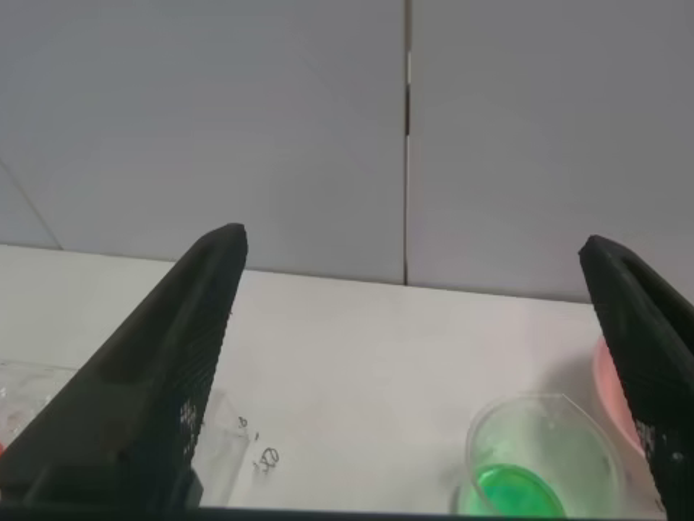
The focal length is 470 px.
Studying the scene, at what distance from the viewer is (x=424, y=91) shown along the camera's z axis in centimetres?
33.3

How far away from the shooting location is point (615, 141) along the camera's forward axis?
326 mm

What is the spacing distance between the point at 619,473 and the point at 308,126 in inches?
13.74

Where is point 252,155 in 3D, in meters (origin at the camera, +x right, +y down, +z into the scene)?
(-0.080, -0.089, 0.407)

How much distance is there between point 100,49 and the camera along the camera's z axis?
1.204ft

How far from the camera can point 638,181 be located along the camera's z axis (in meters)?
0.34

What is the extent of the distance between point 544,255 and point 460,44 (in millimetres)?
202

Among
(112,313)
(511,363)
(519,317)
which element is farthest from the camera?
(112,313)

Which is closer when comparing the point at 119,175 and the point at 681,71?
the point at 681,71

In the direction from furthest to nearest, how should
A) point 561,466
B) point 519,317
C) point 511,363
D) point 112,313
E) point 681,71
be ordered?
point 112,313 → point 519,317 → point 511,363 → point 561,466 → point 681,71

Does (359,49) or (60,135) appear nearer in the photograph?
(359,49)

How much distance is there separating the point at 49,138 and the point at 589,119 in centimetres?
45.6

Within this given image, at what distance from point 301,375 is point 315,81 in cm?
24.0

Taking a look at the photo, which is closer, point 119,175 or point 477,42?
point 477,42

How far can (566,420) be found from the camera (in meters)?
0.36

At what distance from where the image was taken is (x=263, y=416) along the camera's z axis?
386mm

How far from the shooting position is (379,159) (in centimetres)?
38.2

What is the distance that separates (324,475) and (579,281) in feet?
0.93

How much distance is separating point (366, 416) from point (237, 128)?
0.26 metres

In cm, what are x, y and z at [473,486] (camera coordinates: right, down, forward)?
(8.9, 15.9, 32.3)

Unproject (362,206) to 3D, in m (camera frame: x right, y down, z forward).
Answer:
(0.014, -0.048, 0.419)

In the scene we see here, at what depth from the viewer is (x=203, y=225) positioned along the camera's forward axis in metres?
0.48

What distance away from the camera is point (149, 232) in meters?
0.50
